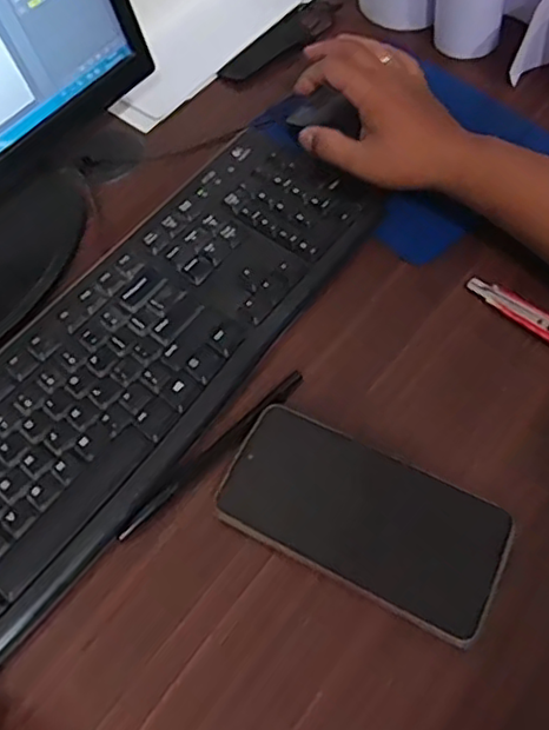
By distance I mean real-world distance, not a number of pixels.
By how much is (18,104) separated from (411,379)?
33.1cm

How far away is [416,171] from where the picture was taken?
1.617 feet

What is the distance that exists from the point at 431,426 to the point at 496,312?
9.8 cm

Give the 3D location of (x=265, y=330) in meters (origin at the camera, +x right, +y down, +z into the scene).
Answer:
(-0.006, -0.025, 0.500)

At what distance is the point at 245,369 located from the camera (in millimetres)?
490

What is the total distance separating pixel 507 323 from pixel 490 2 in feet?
1.003

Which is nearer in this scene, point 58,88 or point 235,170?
point 58,88

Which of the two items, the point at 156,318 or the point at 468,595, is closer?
the point at 468,595

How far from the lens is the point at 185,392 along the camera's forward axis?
0.483m

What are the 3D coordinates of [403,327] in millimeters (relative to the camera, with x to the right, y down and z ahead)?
(91, -27, 500)

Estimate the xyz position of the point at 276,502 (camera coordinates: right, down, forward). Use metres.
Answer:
(0.002, 0.079, 0.448)

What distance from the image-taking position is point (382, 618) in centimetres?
41.4

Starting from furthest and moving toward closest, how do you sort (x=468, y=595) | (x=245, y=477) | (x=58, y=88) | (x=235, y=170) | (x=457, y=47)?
(x=457, y=47) > (x=235, y=170) > (x=58, y=88) > (x=245, y=477) > (x=468, y=595)

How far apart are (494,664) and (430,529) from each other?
0.072 metres

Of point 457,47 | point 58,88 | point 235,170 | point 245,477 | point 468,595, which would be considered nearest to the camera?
point 468,595

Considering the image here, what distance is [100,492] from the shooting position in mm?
467

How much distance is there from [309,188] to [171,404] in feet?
0.650

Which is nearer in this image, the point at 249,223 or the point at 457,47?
the point at 249,223

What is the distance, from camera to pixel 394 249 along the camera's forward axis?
0.525 meters

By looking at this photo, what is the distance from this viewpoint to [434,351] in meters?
0.487

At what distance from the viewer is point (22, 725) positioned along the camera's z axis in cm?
42.5

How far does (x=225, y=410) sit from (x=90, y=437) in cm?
8.7

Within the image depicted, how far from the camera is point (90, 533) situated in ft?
1.515
